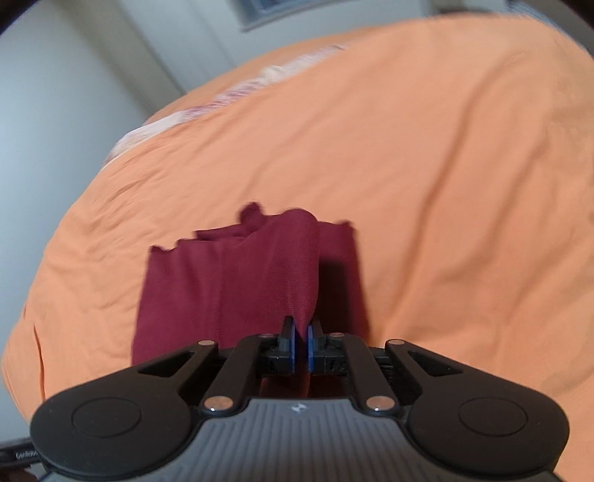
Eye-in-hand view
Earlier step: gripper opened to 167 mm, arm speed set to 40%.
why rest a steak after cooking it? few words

So it keeps its juices

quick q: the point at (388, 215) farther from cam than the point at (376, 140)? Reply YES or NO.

NO

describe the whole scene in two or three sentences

A large, slightly wrinkled orange sheet fills most of the view, with a patterned strip near its far edge. A maroon cloth lies on it, and the gripper at the bottom has hold of part of it. Pale bluish-grey surfaces are visible behind, out of focus.

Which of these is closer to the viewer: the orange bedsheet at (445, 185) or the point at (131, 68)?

The orange bedsheet at (445, 185)

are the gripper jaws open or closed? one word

Closed

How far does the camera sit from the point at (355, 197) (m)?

Roughly 0.310 metres

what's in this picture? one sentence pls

A black and grey gripper pinching a dark red piece of fabric on top of an orange sheet.

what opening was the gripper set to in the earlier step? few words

167 mm

